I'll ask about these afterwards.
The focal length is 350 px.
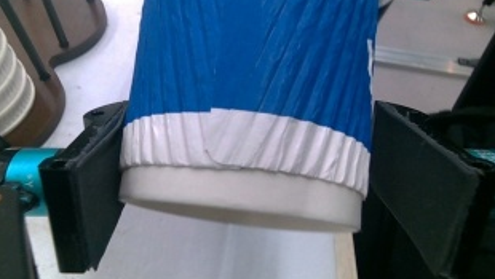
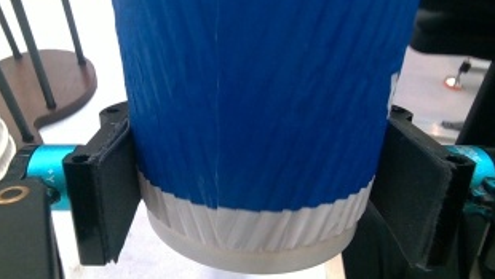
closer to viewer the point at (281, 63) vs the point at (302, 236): point at (281, 63)
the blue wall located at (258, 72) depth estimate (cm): 6.1
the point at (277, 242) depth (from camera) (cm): 8.0
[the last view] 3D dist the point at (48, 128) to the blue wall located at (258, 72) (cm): 26.6
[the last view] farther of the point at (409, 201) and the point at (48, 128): point at (48, 128)
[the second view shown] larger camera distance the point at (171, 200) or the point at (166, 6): point at (171, 200)
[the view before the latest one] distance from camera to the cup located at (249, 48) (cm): 7.0
